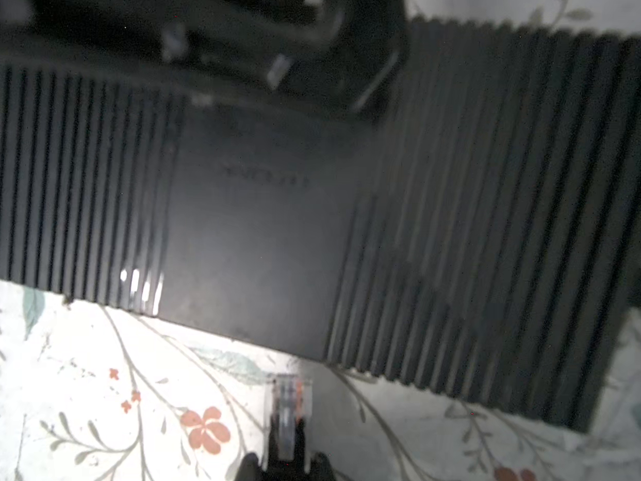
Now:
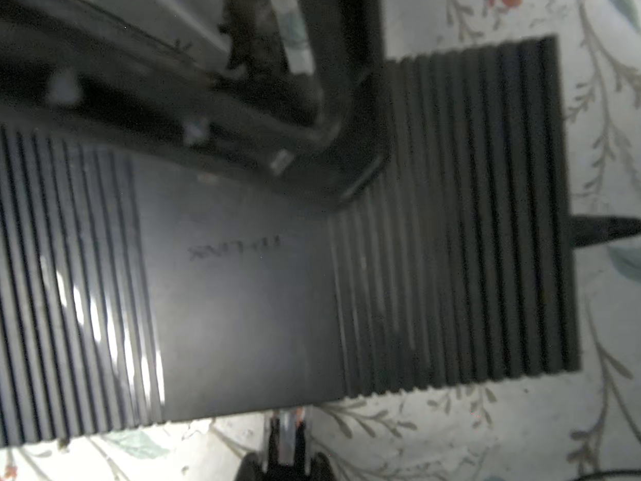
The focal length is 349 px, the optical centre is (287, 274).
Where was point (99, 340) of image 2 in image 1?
moved
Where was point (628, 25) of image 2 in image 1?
out of view
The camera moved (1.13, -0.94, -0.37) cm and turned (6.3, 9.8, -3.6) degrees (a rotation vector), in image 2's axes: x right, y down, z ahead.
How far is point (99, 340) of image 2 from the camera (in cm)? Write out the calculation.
Same point in image 1: it moved, so can't triangulate
Depth ~ 7.6 cm
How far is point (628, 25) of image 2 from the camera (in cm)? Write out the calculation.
Same point in image 1: out of view, so can't triangulate
Depth ~ 10.1 cm
